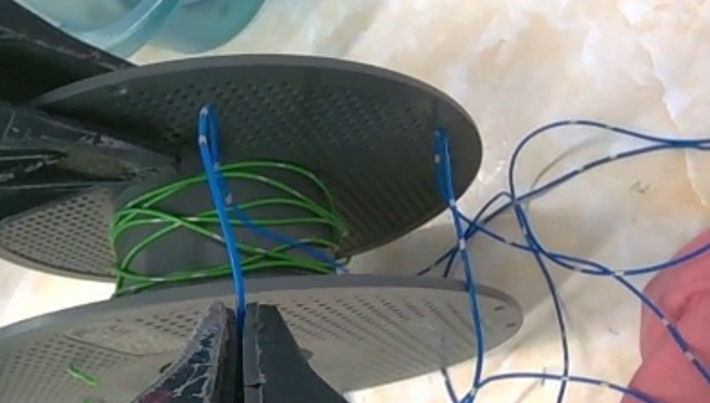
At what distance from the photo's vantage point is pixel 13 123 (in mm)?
191

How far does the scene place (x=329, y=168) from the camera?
22.1 cm

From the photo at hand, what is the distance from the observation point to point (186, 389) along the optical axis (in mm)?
97

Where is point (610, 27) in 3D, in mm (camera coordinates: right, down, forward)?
(105, -72, 337)

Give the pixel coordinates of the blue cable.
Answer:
(213, 161)

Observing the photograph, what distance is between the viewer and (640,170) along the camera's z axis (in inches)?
12.52

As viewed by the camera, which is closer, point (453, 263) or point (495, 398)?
point (495, 398)

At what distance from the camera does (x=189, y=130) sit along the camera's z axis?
20.6 cm

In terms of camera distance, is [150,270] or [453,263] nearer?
[150,270]

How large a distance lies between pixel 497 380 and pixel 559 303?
1.63 inches

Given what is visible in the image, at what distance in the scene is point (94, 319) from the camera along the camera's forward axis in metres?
0.187

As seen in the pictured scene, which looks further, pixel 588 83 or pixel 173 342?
pixel 588 83

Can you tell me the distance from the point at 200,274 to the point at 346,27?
0.236 m

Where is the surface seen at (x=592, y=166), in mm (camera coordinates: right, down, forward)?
(95, -14, 329)

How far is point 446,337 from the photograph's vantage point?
253 mm

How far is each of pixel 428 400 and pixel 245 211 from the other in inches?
6.60

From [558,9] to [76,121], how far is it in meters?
0.228

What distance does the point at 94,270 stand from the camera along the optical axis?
0.283 metres
